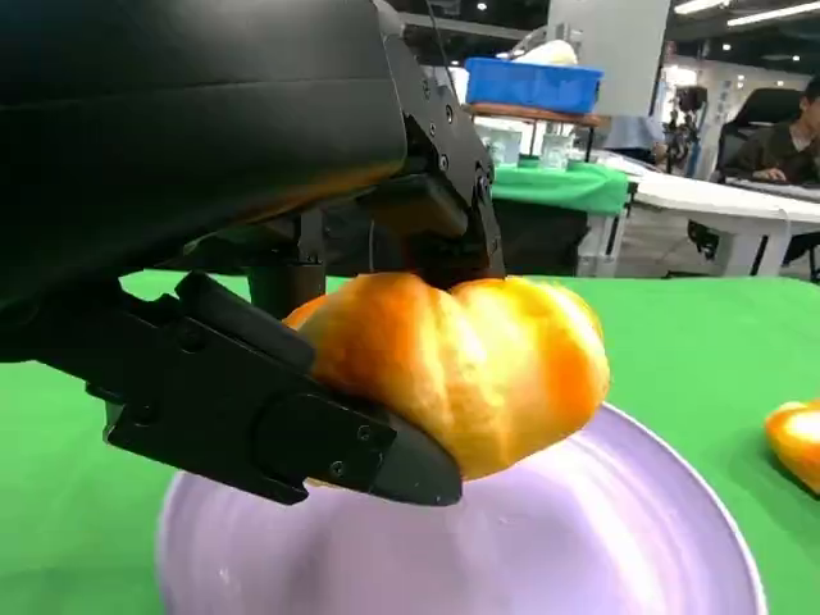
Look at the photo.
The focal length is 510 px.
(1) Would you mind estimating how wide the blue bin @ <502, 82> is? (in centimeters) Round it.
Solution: 7 cm
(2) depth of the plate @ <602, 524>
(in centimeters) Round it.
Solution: 20 cm
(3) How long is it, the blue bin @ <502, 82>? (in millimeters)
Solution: 233 mm
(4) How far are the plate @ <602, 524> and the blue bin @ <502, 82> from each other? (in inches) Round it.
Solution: 34 in
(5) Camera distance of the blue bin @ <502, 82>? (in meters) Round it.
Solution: 0.90 m
